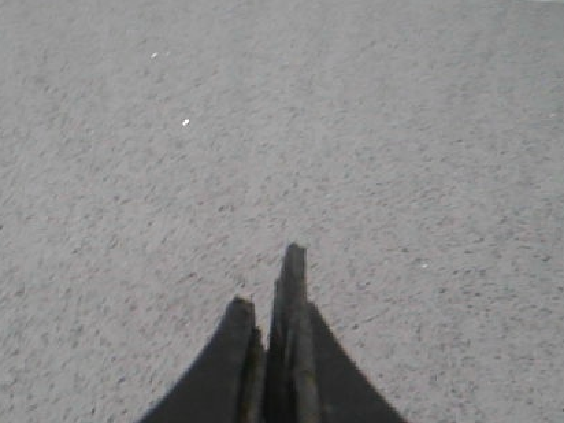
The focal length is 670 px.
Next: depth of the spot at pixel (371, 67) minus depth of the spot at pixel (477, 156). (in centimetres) It's 9.3 cm deeper.
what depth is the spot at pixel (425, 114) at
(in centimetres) 51.4 cm.
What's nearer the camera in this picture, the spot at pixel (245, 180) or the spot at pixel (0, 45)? The spot at pixel (245, 180), by the look of it.
